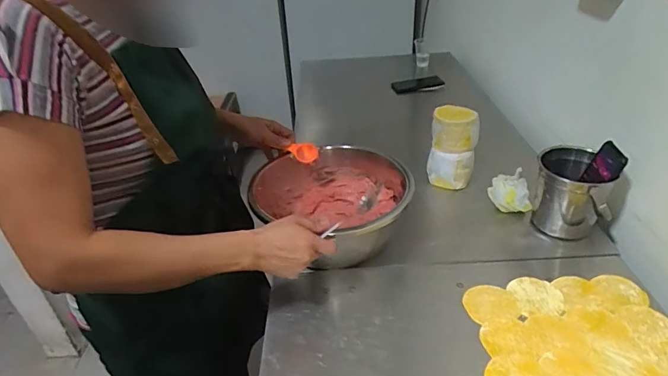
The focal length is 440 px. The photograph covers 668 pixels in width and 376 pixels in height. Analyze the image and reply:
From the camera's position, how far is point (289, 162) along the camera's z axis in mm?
896

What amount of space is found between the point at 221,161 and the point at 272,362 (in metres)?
0.312

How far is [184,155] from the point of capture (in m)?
0.657

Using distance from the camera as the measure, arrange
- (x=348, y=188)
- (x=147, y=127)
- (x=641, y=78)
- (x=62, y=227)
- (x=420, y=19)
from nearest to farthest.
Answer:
(x=62, y=227) → (x=147, y=127) → (x=348, y=188) → (x=641, y=78) → (x=420, y=19)

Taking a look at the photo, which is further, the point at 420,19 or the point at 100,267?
the point at 420,19

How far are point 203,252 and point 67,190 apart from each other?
175 millimetres

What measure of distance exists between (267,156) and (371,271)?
323mm

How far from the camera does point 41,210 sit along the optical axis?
48.4 cm

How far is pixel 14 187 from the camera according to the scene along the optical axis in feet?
1.552

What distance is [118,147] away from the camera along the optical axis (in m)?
0.556

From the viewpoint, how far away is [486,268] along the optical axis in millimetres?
761

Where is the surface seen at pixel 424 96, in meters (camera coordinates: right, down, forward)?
(0.305, -0.309, 1.485)

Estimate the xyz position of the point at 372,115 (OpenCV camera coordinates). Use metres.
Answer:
(0.139, -0.259, 1.581)

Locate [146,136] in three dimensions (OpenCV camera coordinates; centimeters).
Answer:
(-24.1, -6.6, 56.5)

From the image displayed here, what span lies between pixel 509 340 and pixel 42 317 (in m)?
1.556

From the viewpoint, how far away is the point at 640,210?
0.784 metres

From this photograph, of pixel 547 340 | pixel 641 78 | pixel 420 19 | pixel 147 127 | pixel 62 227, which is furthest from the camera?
pixel 420 19

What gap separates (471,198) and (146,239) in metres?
0.657

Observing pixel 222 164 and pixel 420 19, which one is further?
pixel 420 19

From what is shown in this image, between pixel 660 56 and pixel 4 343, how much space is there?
2.396 metres

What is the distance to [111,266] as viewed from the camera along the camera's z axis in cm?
51.9

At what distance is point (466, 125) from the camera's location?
0.892 meters

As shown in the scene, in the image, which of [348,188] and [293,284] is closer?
[293,284]
